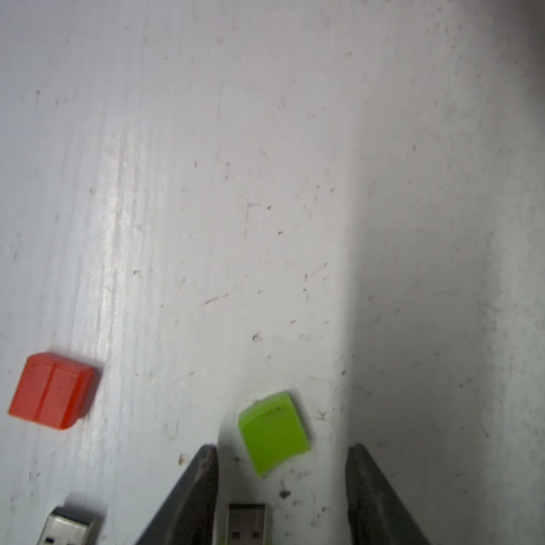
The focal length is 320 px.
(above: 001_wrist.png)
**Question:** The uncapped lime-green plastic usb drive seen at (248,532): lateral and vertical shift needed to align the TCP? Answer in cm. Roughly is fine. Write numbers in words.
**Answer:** left by one centimetre and down by two centimetres

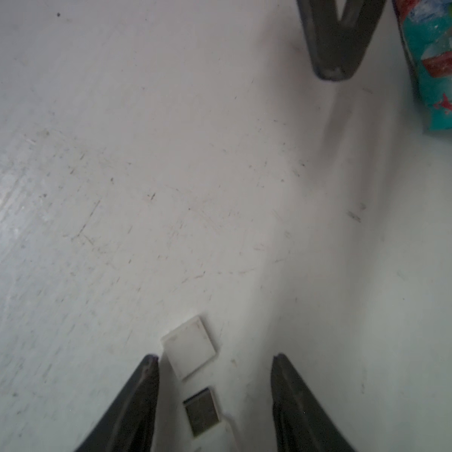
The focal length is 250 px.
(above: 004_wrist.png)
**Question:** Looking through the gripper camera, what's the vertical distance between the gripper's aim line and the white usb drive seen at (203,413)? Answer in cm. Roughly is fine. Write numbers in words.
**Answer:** down by two centimetres

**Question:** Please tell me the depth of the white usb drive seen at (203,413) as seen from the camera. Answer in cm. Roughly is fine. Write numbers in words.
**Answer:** ten centimetres

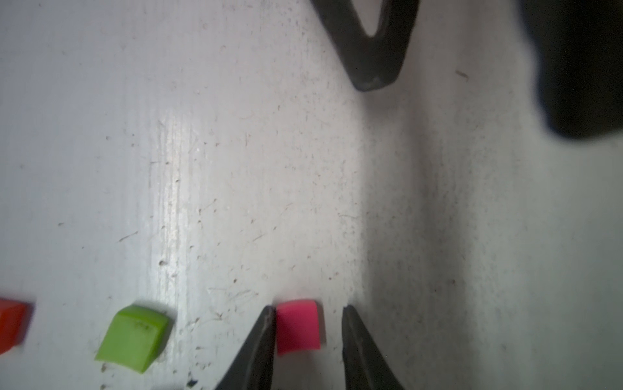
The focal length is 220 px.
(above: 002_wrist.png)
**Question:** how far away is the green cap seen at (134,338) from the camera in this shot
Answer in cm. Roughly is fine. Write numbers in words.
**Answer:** eight centimetres

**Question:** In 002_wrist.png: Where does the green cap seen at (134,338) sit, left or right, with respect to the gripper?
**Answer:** left

